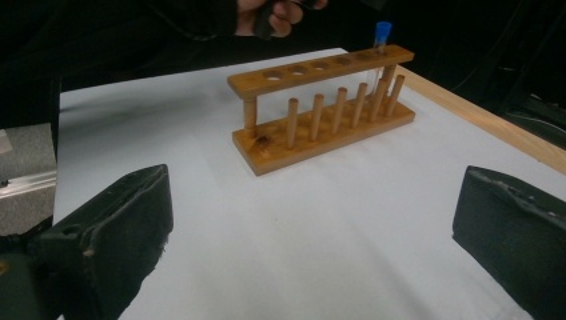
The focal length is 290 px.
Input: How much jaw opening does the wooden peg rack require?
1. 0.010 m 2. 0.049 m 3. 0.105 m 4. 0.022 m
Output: 3.
